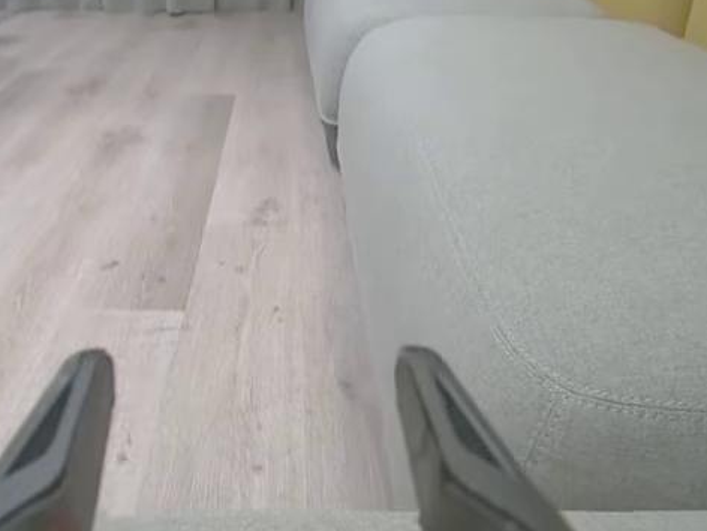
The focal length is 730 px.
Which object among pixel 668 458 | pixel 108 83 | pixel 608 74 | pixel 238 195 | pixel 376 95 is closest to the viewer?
pixel 668 458

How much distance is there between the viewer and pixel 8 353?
0.998 metres

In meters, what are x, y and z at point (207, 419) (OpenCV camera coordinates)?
(-0.186, 0.196, 0.909)

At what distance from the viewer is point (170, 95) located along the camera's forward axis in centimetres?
218.0

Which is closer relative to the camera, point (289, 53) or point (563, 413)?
point (563, 413)

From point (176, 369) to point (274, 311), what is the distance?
208 mm

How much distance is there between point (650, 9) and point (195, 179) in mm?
985

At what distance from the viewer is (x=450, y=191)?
0.704m

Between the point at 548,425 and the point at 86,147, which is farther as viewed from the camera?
the point at 86,147

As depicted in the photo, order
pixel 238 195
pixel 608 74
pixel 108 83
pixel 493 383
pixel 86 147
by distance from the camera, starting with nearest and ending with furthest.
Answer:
pixel 493 383, pixel 608 74, pixel 238 195, pixel 86 147, pixel 108 83

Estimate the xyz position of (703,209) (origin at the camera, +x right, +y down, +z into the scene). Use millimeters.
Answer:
(271, -43, 613)

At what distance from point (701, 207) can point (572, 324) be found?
0.198m

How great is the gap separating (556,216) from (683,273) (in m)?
0.114

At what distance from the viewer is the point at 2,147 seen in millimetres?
1724

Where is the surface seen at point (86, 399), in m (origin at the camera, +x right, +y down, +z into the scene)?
(-0.034, 0.017, 0.090)

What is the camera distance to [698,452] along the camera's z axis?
44.0 centimetres

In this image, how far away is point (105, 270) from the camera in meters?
1.219

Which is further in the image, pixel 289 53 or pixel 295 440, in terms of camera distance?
pixel 289 53

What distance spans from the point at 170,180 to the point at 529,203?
1100mm

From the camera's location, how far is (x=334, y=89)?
158.7cm

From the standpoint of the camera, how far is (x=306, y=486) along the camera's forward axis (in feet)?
2.693

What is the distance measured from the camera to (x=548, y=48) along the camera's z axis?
110.5 centimetres

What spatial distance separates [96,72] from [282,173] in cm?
108.5
